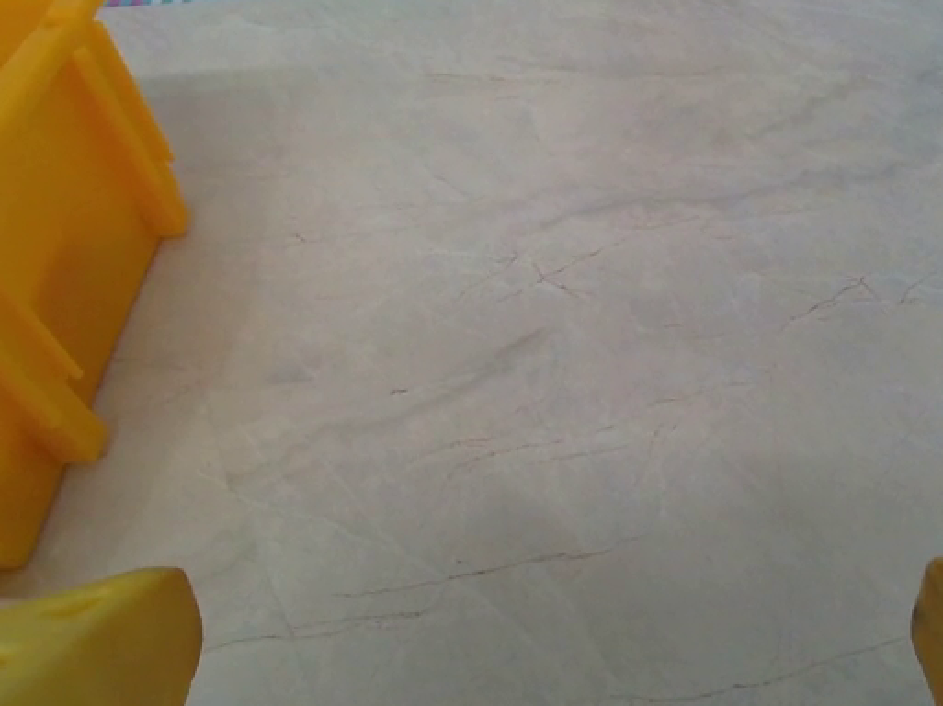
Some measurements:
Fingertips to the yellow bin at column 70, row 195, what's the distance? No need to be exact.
19 centimetres from the fingertips.
